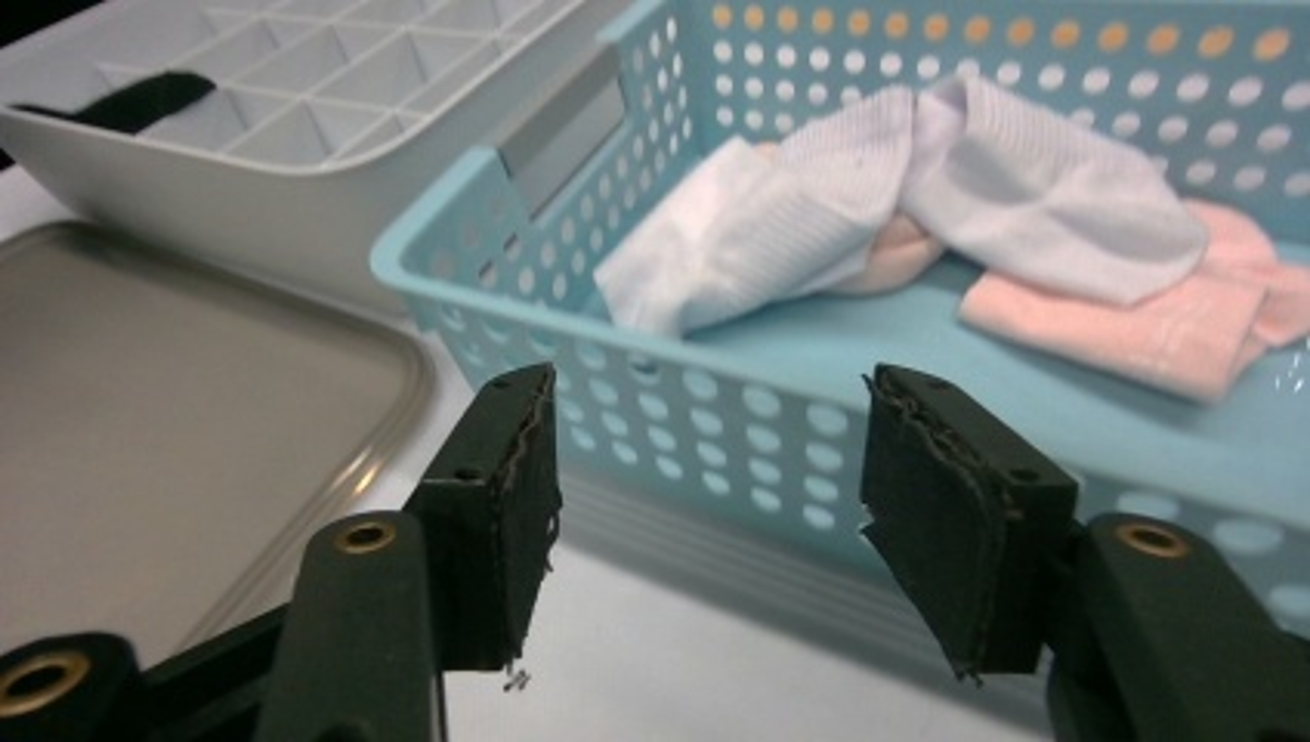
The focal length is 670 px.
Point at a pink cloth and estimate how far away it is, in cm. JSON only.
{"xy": [1181, 341], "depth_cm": 20.3}
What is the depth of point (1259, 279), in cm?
21.7
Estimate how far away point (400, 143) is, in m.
0.236
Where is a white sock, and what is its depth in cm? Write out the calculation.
Position in the image: (1039, 196)
Endpoints: (917, 141), (1192, 268)
Size in pixels = sqrt((1192 - 917)^2 + (268 - 141)^2) = 303 px
True size ≈ 10.1 cm
Distance from the camera = focal length * true size / size in pixels = 670 * 10.1 / 303 = 22.3 cm
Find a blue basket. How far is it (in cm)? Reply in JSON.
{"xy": [715, 418], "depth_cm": 16.6}
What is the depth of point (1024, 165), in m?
0.235
